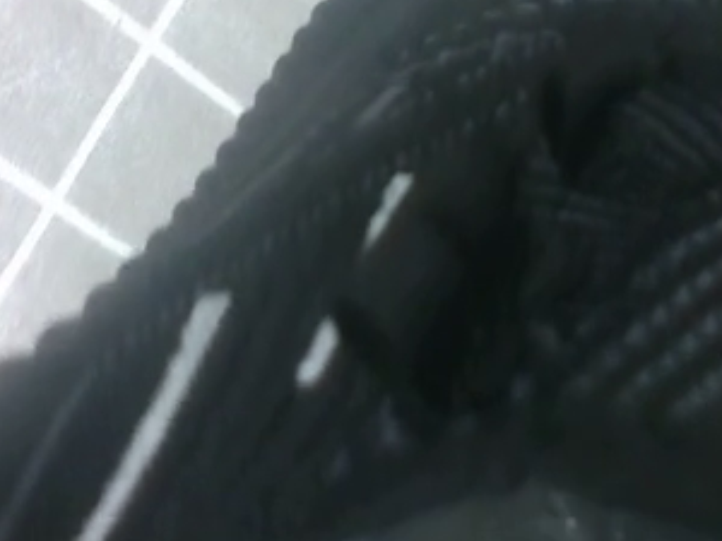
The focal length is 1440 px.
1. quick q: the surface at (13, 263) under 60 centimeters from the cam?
yes
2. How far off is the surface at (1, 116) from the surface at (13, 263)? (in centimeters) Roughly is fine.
4 centimeters
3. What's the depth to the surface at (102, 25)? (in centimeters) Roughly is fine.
36 centimeters
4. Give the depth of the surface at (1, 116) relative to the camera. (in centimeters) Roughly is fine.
35 centimeters
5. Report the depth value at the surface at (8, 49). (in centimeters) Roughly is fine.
35 centimeters
